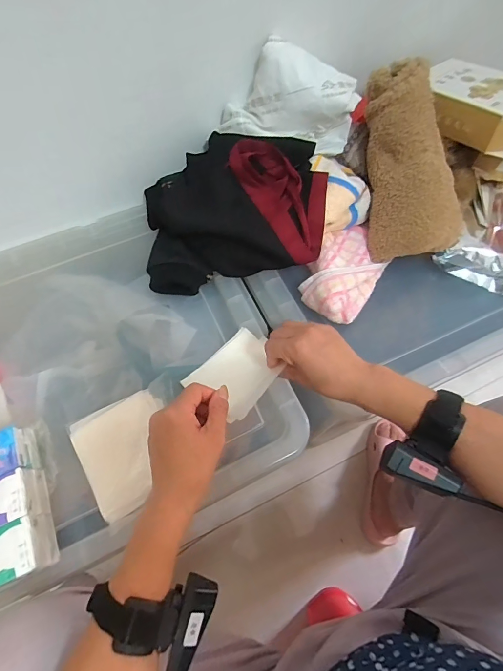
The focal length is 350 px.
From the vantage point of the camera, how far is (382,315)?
78.6 centimetres

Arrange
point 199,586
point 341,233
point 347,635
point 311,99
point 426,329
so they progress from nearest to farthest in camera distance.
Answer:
point 199,586 < point 347,635 < point 311,99 < point 341,233 < point 426,329

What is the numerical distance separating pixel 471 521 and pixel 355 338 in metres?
0.506

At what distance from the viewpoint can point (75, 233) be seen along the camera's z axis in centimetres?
59.5

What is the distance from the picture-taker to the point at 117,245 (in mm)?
579

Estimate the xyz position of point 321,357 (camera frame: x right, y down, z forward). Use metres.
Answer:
(0.075, 0.023, 0.379)

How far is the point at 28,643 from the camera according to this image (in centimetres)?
28.9

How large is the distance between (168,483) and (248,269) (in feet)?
1.073

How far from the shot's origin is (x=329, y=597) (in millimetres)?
676

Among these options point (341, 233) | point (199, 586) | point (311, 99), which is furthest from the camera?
point (341, 233)

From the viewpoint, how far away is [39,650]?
291 mm

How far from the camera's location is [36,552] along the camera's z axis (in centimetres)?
36.1

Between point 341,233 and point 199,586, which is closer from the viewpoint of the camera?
point 199,586

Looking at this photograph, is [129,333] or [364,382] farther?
[129,333]

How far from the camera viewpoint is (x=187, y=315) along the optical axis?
0.532 metres

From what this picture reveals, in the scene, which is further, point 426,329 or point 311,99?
point 426,329

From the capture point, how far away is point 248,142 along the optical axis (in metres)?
0.482

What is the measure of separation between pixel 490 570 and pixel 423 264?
467mm

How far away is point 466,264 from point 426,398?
0.291 meters

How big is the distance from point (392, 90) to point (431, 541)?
0.587m

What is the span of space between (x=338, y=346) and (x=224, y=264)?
236 mm

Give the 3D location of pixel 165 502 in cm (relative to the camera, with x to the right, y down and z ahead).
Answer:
(-7.4, 14.5, 30.8)

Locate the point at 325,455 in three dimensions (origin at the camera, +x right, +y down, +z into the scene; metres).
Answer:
(0.165, 0.266, 0.785)
